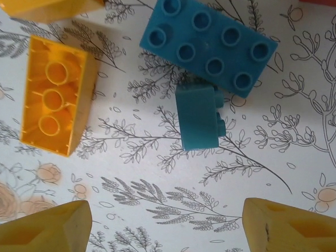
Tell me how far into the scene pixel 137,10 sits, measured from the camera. roughly 5.0 inches
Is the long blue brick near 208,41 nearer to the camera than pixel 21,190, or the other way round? the long blue brick near 208,41
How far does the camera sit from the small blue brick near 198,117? roughly 4.4 inches
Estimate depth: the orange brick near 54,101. roughly 5.0 inches
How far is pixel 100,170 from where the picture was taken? roughly 6.3 inches
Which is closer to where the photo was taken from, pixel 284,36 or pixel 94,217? pixel 284,36
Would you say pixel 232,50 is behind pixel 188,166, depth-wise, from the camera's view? no
